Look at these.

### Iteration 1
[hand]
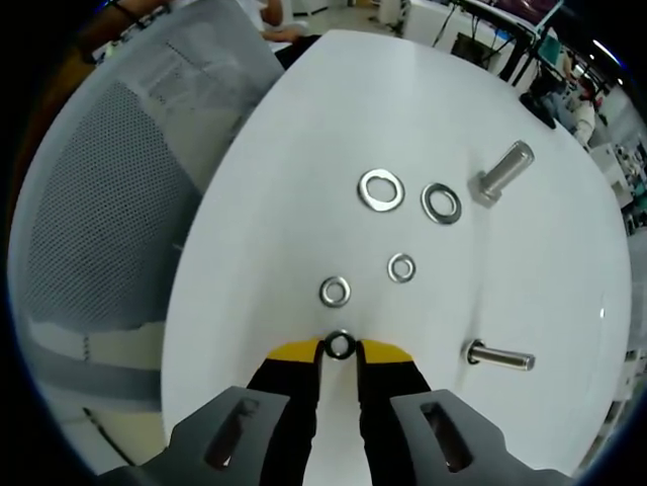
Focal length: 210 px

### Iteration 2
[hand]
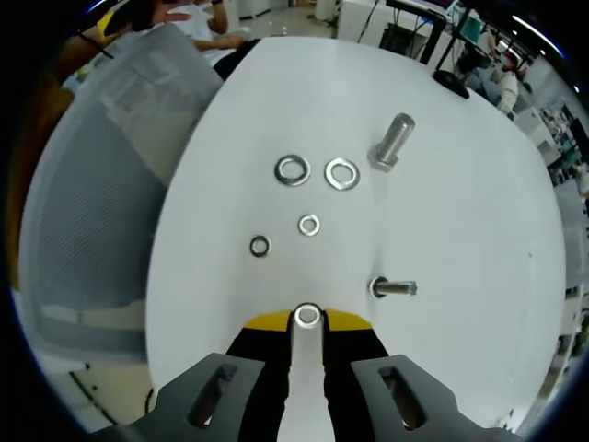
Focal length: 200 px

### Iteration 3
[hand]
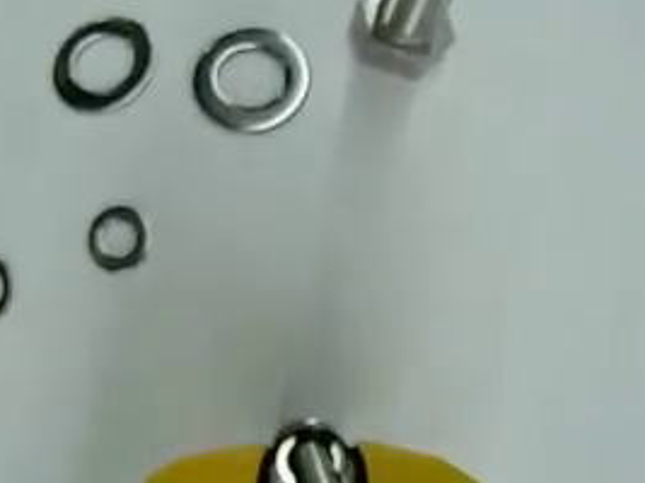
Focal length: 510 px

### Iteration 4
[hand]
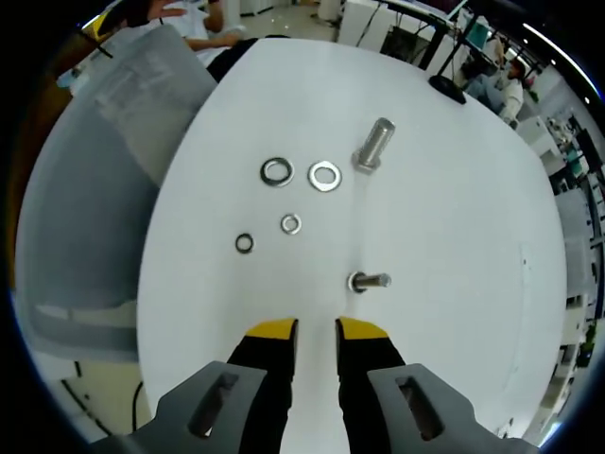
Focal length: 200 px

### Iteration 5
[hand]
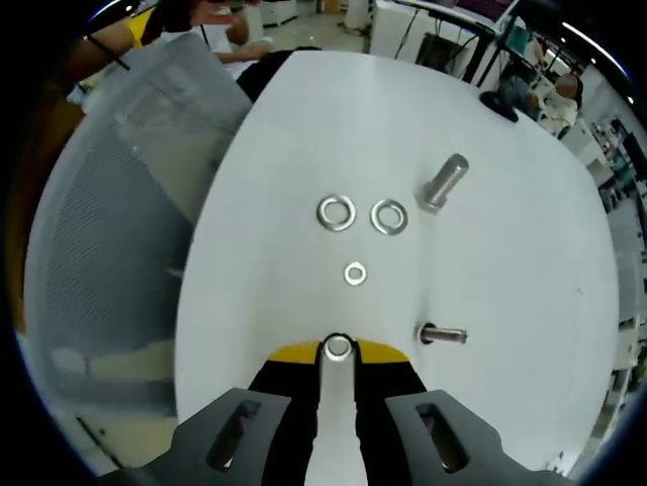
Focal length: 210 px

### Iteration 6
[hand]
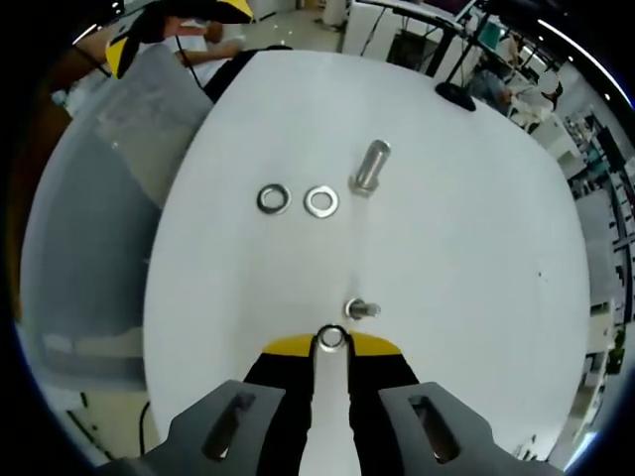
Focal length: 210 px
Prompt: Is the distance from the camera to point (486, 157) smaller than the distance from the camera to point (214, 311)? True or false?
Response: False

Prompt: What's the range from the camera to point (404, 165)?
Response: 24.2 cm

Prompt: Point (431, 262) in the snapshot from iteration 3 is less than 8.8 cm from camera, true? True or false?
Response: False

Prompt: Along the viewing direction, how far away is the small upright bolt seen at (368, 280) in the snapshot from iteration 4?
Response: 14.2 cm

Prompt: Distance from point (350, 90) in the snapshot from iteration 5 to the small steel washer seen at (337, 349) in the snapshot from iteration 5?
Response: 33.5 cm

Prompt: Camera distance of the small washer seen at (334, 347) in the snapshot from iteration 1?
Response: 12.1 cm

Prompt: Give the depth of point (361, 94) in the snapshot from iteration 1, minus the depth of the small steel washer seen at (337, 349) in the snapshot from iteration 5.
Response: 6.4 cm

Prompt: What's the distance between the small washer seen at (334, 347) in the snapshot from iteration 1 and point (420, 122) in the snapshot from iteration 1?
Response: 21.2 cm

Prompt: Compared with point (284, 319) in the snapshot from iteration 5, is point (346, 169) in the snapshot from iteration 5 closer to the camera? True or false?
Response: False

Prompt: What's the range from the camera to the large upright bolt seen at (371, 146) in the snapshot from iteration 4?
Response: 17.6 cm

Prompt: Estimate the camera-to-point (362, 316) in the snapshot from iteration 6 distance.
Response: 17.4 cm

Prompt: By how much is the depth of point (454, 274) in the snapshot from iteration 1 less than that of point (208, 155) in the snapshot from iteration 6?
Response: 9.1 cm

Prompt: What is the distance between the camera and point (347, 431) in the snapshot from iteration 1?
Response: 10.4 cm

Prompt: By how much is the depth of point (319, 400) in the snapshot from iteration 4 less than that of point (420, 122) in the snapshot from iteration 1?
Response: 3.3 cm

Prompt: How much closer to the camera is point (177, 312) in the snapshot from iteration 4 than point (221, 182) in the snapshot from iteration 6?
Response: 6.0 cm

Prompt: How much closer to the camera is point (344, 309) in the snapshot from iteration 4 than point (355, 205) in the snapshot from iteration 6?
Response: 4.9 cm

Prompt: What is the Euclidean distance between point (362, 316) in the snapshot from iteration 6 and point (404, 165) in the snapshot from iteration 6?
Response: 19.0 cm

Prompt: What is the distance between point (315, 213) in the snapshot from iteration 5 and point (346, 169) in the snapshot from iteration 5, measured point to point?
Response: 6.0 cm

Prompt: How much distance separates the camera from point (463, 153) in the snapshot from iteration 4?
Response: 24.5 cm

